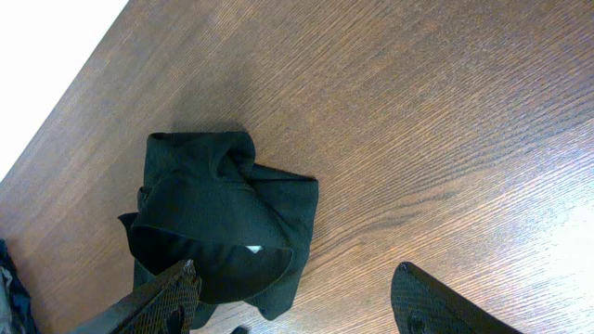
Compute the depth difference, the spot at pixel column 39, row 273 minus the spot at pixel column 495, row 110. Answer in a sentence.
The extra depth of the spot at pixel column 39, row 273 over the spot at pixel column 495, row 110 is 29.2 centimetres.
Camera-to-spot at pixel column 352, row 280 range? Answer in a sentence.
The estimated depth of the spot at pixel column 352, row 280 from the camera is 32.0 centimetres.
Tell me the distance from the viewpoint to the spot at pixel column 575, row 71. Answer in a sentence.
By my estimate, the spot at pixel column 575, row 71 is 23.3 centimetres from the camera.
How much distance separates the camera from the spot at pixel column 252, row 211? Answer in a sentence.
The camera depth at the spot at pixel column 252, row 211 is 29.9 centimetres.
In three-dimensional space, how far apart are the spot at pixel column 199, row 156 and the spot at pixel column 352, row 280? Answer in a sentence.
The distance of the spot at pixel column 199, row 156 from the spot at pixel column 352, row 280 is about 20.8 centimetres.
